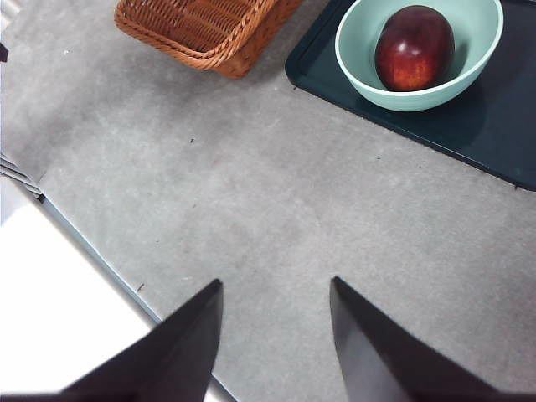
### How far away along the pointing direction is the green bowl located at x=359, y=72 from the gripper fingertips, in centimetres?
23.3 cm

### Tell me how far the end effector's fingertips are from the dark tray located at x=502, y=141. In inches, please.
9.9 in

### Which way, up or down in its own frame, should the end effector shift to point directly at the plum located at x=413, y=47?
up

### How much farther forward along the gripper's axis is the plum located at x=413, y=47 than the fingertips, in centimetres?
20.2 cm

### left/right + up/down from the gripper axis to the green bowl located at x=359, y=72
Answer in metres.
0.071 m to the right; 0.057 m up

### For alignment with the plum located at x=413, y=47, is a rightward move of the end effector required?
yes

